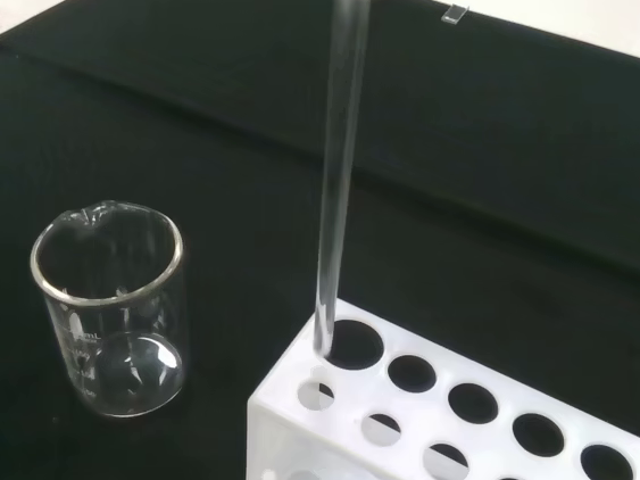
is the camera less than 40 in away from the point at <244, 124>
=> Yes
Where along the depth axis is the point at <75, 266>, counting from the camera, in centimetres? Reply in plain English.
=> The camera sees the point at <75, 266> at a depth of 35.4 cm.
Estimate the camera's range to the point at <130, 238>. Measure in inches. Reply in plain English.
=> The distance from the camera to the point at <130, 238> is 14.2 in.
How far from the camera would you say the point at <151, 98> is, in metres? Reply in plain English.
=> The point at <151, 98> has a depth from the camera of 0.597 m.
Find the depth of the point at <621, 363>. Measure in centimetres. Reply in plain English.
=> From the lens, the point at <621, 363> is about 42.6 cm away.
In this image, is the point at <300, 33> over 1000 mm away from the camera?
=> No
